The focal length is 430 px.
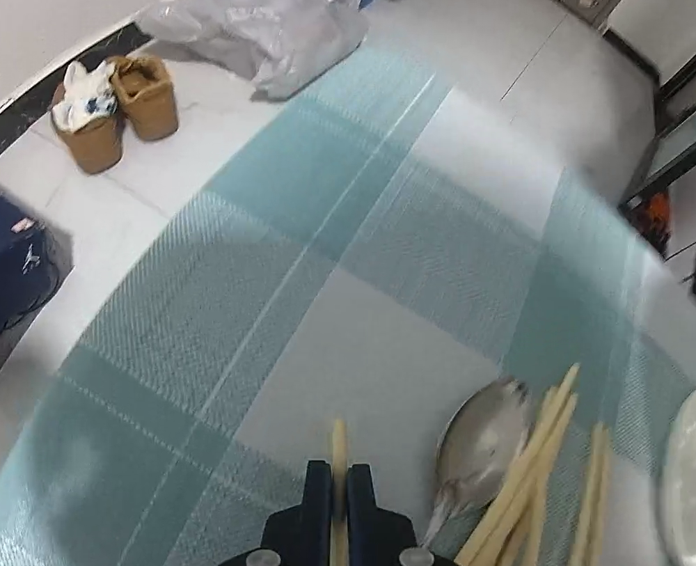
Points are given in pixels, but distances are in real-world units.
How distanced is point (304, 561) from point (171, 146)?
762 mm

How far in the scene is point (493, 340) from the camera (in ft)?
0.620

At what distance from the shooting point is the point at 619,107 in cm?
129.0

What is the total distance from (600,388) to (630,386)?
0.028 m

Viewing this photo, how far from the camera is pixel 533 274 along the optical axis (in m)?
0.212

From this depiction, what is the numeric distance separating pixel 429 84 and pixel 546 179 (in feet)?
0.308

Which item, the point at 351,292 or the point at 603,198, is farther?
the point at 603,198

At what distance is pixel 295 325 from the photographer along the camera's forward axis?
168 millimetres

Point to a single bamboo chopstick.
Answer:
(337, 448)

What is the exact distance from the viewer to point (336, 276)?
0.594 ft

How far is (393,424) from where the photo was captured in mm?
161

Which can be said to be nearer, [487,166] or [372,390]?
[372,390]

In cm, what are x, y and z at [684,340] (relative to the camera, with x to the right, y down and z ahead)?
(23.9, 2.5, 23.4)

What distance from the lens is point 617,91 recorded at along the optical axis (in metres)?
1.361

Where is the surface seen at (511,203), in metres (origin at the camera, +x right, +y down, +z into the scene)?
(0.091, -0.048, 0.228)

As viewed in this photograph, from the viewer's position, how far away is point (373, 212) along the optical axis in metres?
0.199

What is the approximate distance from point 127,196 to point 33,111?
332mm

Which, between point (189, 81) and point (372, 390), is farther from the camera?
point (189, 81)
